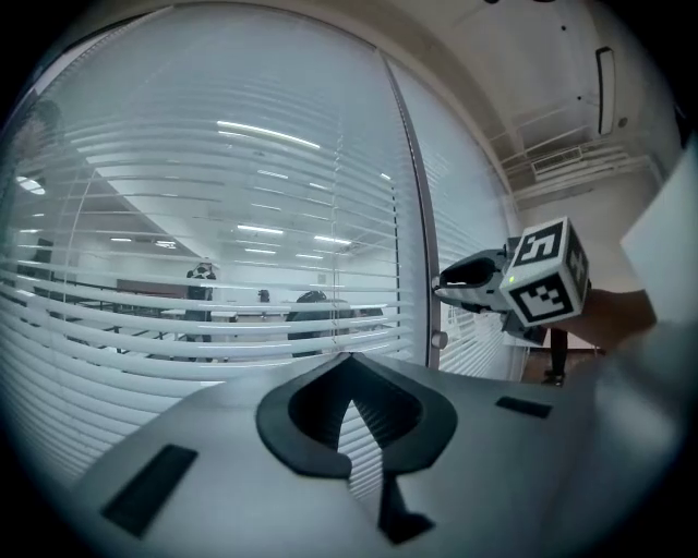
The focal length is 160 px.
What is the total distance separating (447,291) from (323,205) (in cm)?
21.2

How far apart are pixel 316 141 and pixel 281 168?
0.08m

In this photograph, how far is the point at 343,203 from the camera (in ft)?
0.71

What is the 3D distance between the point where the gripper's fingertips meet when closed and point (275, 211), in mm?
173

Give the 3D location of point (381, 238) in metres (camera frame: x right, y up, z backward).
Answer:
(0.049, 0.061, -0.248)

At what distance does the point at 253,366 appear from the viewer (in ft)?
0.48

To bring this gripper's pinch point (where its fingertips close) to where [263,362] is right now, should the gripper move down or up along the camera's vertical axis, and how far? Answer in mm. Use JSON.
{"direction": "down", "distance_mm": 37}

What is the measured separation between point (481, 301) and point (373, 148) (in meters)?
0.30

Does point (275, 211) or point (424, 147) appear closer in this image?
point (275, 211)

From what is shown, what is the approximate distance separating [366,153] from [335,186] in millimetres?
108

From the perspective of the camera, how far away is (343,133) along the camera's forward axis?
22.3 cm

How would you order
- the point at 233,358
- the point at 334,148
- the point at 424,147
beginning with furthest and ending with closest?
1. the point at 424,147
2. the point at 334,148
3. the point at 233,358

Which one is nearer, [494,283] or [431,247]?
[494,283]

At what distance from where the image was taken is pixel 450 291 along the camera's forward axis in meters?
0.21

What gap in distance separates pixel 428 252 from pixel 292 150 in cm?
27.3

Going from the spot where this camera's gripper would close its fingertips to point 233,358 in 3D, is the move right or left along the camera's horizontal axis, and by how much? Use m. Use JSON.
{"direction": "left", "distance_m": 0.125}

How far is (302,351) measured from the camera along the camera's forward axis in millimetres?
175

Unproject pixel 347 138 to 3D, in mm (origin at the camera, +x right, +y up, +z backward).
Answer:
(-3, 232, -226)

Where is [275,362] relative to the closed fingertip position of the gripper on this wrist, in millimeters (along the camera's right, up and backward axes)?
(-88, -39, -48)

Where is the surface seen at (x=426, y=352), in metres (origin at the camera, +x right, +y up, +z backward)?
(0.141, -0.136, -0.267)

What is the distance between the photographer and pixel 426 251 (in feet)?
0.94

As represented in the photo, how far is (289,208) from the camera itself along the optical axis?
0.18 metres

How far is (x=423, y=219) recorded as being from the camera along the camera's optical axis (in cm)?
29.5

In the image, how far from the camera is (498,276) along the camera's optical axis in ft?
0.55

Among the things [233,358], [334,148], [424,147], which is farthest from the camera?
[424,147]

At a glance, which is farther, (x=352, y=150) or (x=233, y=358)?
(x=352, y=150)

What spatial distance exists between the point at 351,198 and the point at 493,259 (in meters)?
0.22
